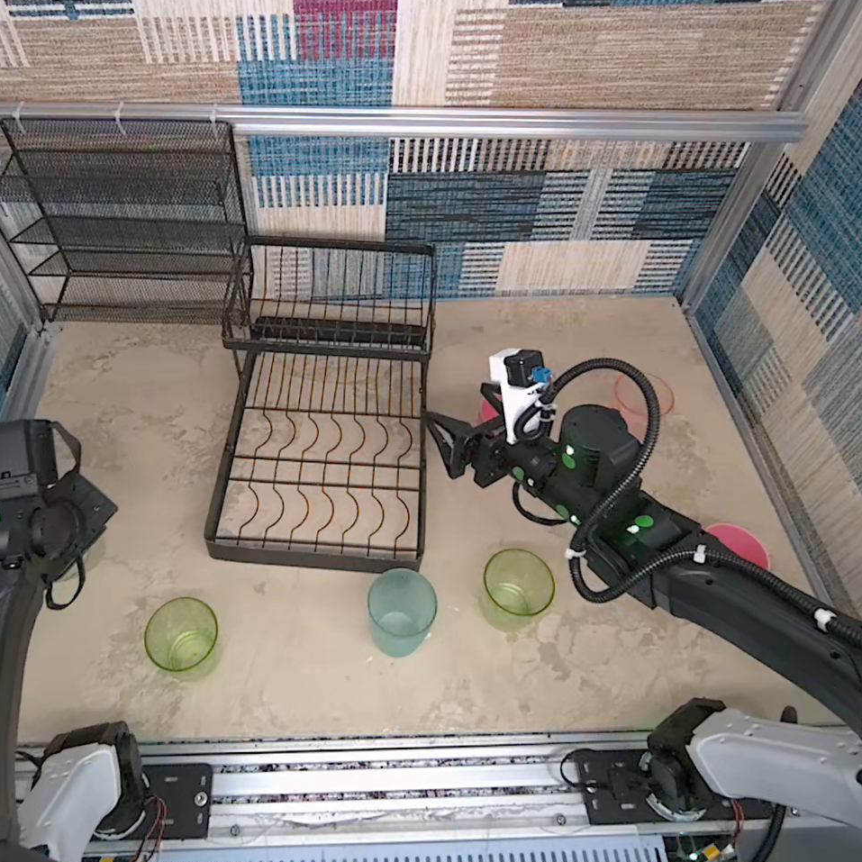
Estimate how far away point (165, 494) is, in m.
0.998
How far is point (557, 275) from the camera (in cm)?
125.0
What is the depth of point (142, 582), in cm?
91.6
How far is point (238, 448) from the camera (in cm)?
101.7
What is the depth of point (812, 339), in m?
0.961
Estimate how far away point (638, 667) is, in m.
0.839
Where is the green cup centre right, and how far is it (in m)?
(519, 584), 0.897 m
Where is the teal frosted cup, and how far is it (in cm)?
(403, 608), 86.2 cm
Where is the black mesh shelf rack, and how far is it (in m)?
(113, 219), 1.128 m
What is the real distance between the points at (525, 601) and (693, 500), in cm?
30.8
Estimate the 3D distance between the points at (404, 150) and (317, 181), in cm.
14.6
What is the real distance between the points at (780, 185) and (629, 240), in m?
0.233
